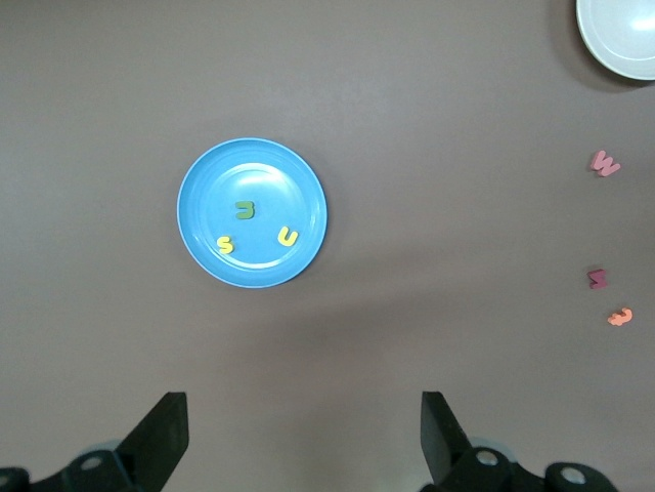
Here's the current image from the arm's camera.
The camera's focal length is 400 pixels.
<question>my fingertips and the blue plate located at (251, 200), less than 80 centimetres apart?</question>
<answer>Yes.</answer>
